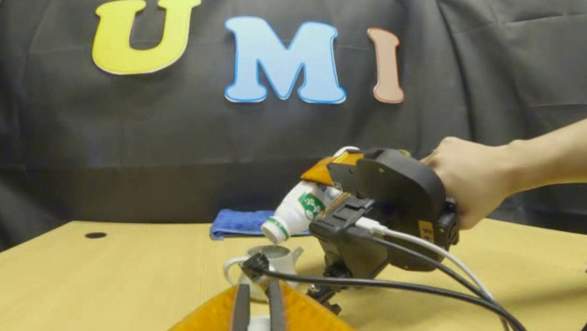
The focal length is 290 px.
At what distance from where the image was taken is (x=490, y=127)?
0.88 metres

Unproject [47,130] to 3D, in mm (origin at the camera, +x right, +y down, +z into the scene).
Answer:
(-718, -120, 592)

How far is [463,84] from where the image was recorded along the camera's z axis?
39.08 inches

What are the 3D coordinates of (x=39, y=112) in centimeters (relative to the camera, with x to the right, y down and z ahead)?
(-75.3, -18.5, 57.8)

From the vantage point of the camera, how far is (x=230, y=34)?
0.77 metres

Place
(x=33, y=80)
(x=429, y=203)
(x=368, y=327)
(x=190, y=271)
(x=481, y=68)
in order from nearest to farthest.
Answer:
(x=429, y=203) < (x=368, y=327) < (x=190, y=271) < (x=33, y=80) < (x=481, y=68)

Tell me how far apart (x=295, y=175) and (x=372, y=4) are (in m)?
0.83

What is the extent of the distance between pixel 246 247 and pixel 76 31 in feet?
2.98

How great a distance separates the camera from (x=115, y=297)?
30.3 centimetres

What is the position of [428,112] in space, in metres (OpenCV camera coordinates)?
(0.518, -0.222, 0.972)

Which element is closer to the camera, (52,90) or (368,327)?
(368,327)

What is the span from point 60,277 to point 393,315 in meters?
0.52

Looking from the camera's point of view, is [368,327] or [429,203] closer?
[429,203]

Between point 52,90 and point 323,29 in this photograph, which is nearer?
point 52,90

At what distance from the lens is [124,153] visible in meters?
0.68

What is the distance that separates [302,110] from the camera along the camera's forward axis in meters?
0.83

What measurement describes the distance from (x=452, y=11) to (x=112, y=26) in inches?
54.13

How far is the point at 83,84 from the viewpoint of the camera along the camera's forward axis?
62.8 centimetres

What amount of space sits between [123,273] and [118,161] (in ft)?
1.35

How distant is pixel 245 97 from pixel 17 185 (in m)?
0.80

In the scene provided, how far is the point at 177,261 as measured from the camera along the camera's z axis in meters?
0.48

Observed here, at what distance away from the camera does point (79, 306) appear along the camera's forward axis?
0.25 meters

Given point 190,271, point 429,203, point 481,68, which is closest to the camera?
point 429,203
